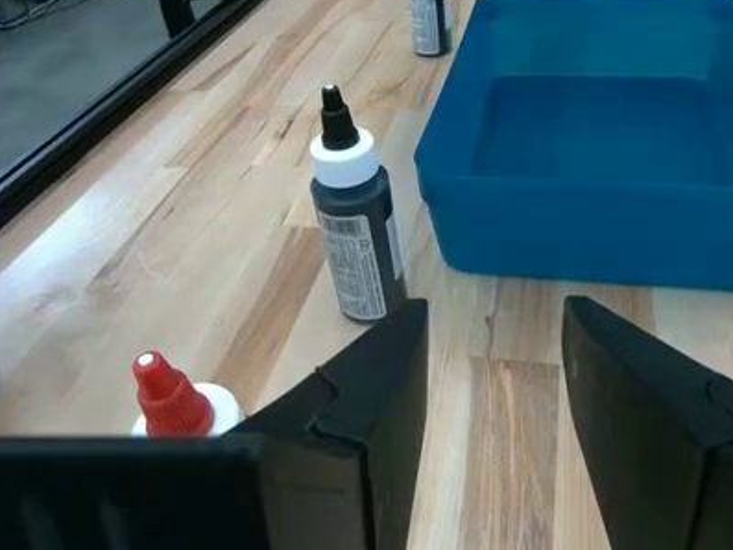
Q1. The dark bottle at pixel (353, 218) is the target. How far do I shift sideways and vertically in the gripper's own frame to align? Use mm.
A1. 50 mm left, 31 mm down

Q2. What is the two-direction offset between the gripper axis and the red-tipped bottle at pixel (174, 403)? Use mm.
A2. 72 mm left, 30 mm down

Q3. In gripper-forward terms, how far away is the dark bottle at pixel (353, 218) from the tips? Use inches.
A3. roughly 5.8 in

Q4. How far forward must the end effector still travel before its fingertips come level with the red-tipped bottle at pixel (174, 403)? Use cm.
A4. roughly 1.7 cm

